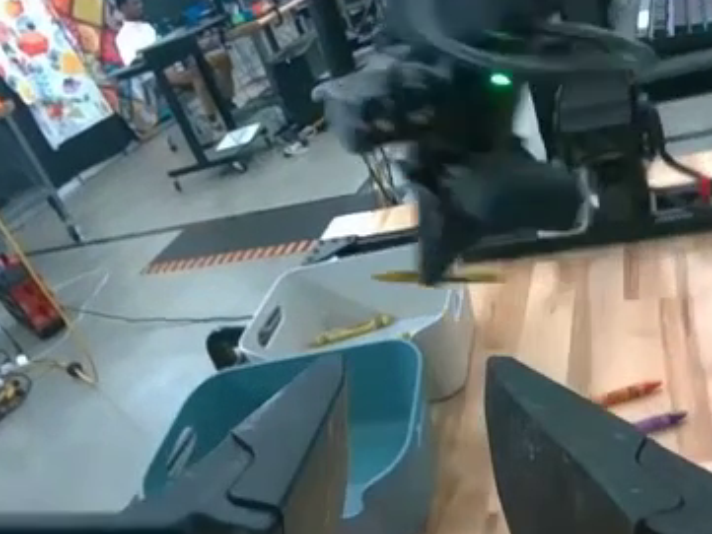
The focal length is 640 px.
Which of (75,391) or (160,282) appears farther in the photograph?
(160,282)

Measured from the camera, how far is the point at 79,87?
531.1 cm

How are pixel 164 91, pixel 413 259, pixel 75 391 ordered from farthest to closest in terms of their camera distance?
1. pixel 164 91
2. pixel 75 391
3. pixel 413 259

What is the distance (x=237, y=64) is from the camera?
513.6 cm

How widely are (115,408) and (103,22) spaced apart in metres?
4.038

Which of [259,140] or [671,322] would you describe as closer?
[671,322]

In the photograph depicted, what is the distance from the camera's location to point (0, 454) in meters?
2.399

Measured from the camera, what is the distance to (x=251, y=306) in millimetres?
2707

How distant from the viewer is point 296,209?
3.452 meters

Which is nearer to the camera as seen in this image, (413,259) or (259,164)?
(413,259)

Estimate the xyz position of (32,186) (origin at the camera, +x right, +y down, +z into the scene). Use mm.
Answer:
(-2279, -569, 4501)

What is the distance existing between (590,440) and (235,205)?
386.3cm

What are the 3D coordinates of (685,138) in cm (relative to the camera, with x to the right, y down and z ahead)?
(127.1, -49.4, 244.3)

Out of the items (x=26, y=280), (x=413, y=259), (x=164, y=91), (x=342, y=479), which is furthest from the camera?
(x=164, y=91)

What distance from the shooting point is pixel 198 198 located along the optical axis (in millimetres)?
4230

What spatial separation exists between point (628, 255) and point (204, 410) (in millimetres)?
421

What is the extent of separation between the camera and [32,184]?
14.757 ft

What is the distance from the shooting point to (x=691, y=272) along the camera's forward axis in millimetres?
561

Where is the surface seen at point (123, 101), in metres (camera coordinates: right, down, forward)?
(-2.047, -1.457, 5.631)

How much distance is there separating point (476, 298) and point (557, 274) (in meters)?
0.083

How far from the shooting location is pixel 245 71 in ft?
16.929

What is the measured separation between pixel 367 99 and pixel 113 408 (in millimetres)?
2342

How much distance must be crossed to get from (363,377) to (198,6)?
13.387 ft
